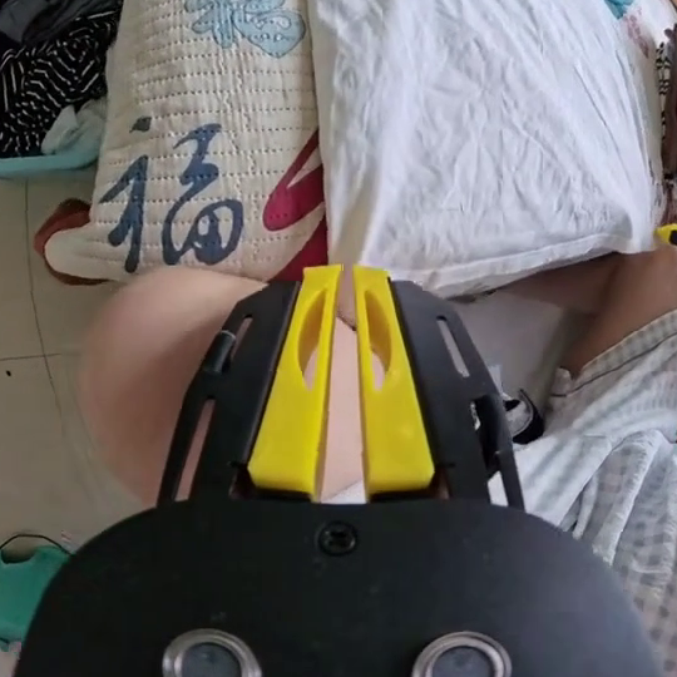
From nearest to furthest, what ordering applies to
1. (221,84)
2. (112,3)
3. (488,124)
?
(221,84)
(488,124)
(112,3)

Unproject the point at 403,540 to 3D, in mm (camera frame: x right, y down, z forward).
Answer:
(10, 33, 53)

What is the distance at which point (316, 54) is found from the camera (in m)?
0.187

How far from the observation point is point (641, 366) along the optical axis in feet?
1.219

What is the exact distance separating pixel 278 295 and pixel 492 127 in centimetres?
26.0

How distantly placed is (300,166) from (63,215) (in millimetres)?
259

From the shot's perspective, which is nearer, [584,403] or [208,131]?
[208,131]

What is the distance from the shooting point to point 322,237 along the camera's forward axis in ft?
0.760

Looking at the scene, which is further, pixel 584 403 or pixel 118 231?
pixel 584 403

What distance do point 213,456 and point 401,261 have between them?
209mm

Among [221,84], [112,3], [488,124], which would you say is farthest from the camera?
[112,3]

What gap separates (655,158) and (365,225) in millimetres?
634

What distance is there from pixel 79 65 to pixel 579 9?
736 millimetres

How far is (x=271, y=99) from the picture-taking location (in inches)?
7.48

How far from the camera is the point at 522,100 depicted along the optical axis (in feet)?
0.818

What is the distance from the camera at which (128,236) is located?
0.200 m

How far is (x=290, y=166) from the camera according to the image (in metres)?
0.205

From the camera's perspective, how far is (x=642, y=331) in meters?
0.391

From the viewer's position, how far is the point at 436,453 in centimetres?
7.0

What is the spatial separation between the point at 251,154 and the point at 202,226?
0.055 m

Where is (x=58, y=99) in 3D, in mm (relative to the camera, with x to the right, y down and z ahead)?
(-423, -321, 334)

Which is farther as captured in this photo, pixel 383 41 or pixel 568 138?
pixel 568 138

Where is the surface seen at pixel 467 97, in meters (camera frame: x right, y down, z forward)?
(0.107, -0.192, 0.229)
